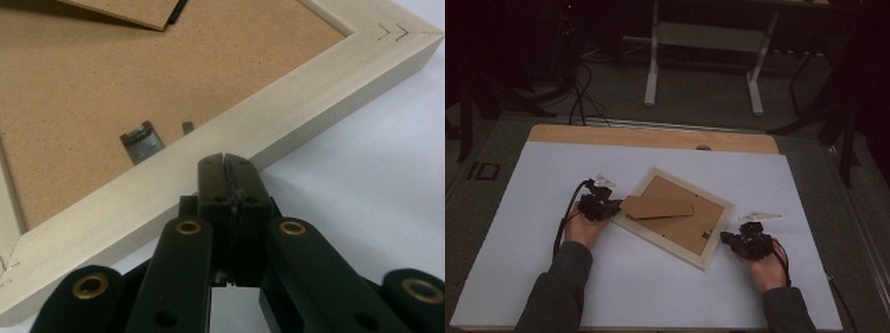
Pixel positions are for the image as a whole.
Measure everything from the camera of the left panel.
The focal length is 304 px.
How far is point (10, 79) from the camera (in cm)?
18.4
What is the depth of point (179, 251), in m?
0.06
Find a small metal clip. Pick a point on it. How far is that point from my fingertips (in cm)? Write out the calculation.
Where the fingertips would meet: pixel (216, 183), depth ~ 11.2 cm
Small metal clip: pixel (142, 141), depth ~ 13.6 cm
Ahead = object depth - fingertip depth = 13.6 - 11.2 = 2.4 cm
Right of the fingertips ~ -3.1 cm
Down from the fingertips ~ -1.7 cm
Total distance = sqrt(ahead**2 + right**2 + down**2) = sqrt(2.4**2 + (-3.1)**2 + (-1.7)**2) = 4.3 cm
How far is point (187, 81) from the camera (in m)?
0.15
